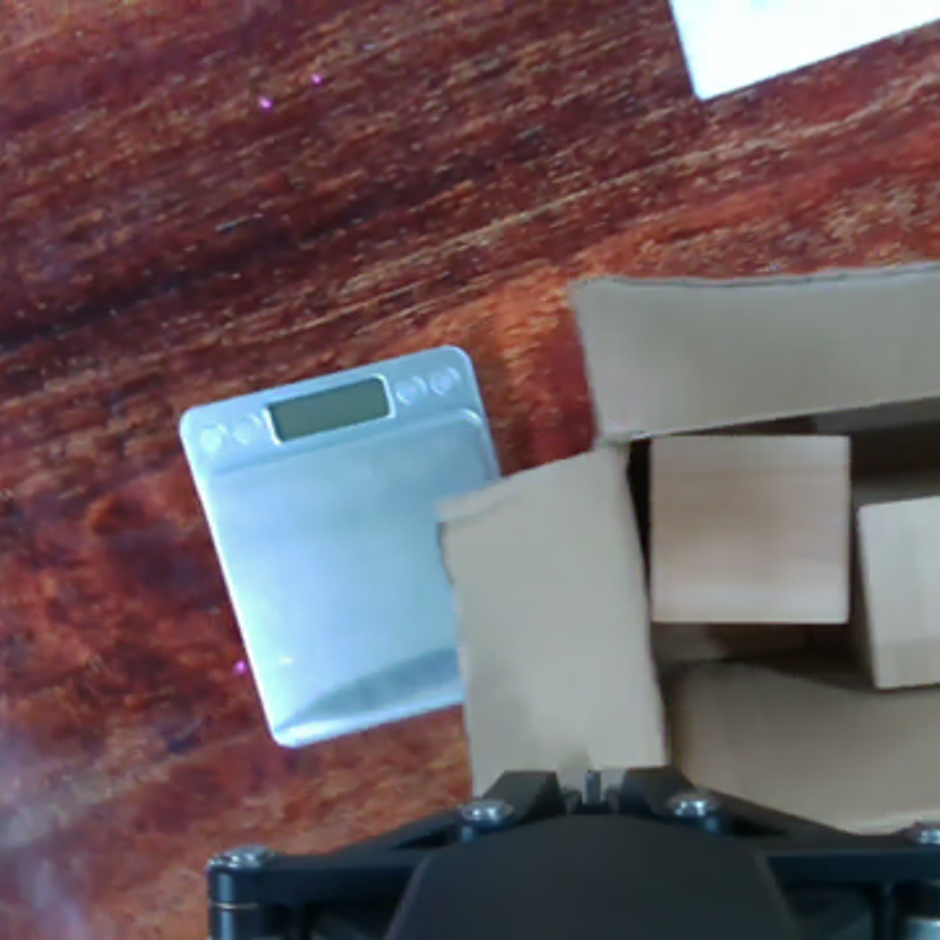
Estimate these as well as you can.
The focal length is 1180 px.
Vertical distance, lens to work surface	42.8 cm
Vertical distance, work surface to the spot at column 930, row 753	10.4 cm
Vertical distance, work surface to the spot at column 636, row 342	17.4 cm
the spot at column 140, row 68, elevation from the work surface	0.0 cm
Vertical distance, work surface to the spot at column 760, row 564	6.9 cm
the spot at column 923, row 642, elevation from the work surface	6.2 cm
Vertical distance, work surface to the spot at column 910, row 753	10.3 cm
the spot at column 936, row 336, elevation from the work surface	17.5 cm
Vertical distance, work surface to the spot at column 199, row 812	0.0 cm
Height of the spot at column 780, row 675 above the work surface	3.4 cm
